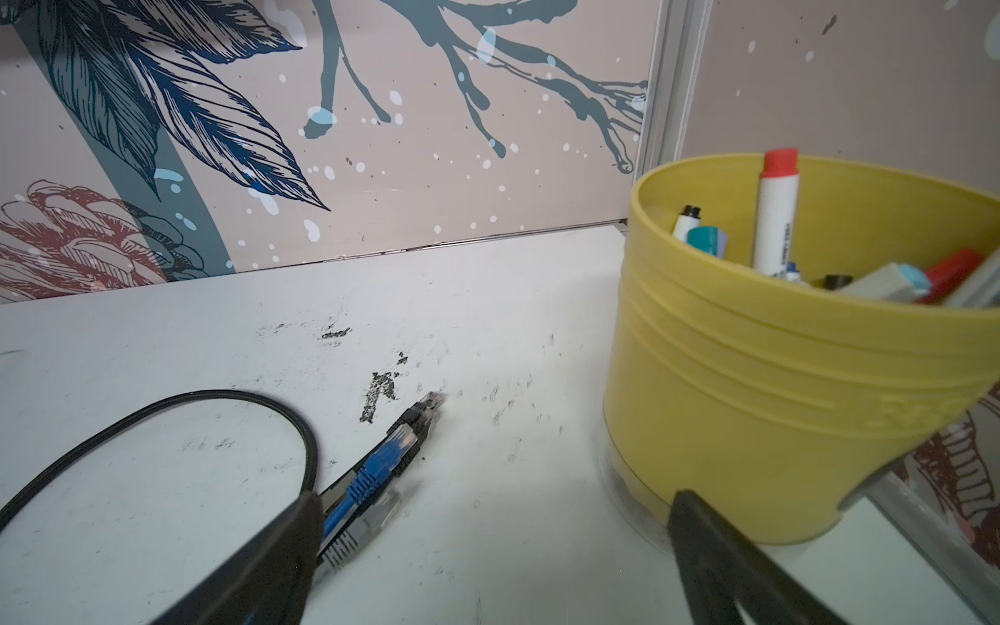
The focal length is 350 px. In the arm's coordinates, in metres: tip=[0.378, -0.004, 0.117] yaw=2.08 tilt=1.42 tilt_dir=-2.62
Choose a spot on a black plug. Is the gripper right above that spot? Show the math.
Black plug: at (422, 412)
Spot straight below the gripper: below the picture
Gap right in the picture ≈ -0.052 m
Gap up in the picture ≈ 0.112 m
Picture right, in the arm's axes = (cos(yaw), sin(yaw)) = (cos(2.08), sin(2.08)) = (-0.487, 0.873)
Picture up, in the arm's axes = (-sin(yaw), cos(yaw)) = (-0.873, -0.487)
Move = gap right · picture right + gap up · picture up = -0.052 · (-0.487, 0.873) + 0.112 · (-0.873, -0.487) = (-0.072, -0.100) m
Target = tip + move = (0.378, -0.004) + (-0.072, -0.100) = (0.306, -0.104) m
Distance to move = √((-0.072)² + (-0.100)²) = 0.123 m
Lined up (within 0.02 m)? 0.123 ≥ 0.02, so no
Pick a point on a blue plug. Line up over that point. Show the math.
Blue plug: at (379, 465)
Spot straight below the gripper: below the picture
Gap right in the picture ≈ -0.066 m
Gap up in the picture ≈ 0.063 m
Picture right, in the arm's axes = (cos(yaw), sin(yaw)) = (cos(2.08), sin(2.08)) = (-0.487, 0.873)
Picture up, in the arm's axes = (-sin(yaw), cos(yaw)) = (-0.873, -0.487)
Move = gap right · picture right + gap up · picture up = -0.066 · (-0.487, 0.873) + 0.063 · (-0.873, -0.487) = (-0.023, -0.088) m
Target = tip + move = (0.378, -0.004) + (-0.023, -0.088) = (0.355, -0.092) m
Distance to move = √((-0.023)² + (-0.088)²) = 0.091 m
Lined up before the move (within 0.02 m)? 0.091 ≥ 0.02, so no
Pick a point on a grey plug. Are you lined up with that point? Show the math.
Grey plug: at (347, 540)
Spot straight below the gripper: below the picture
Gap right in the picture ≈ -0.078 m
Gap up in the picture ≈ 0.034 m
Picture right, in the arm's axes = (cos(yaw), sin(yaw)) = (cos(2.08), sin(2.08)) = (-0.487, 0.873)
Picture up, in the arm's axes = (-sin(yaw), cos(yaw)) = (-0.873, -0.487)
Move = gap right · picture right + gap up · picture up = -0.078 · (-0.487, 0.873) + 0.034 · (-0.873, -0.487) = (0.008, -0.085) m
Target = tip + move = (0.378, -0.004) + (0.008, -0.085) = (0.386, -0.089) m
Distance to move = √(0.008² + (-0.085)²) = 0.085 m
Lined up (within 0.02 m)? 0.085 ≥ 0.02, so no
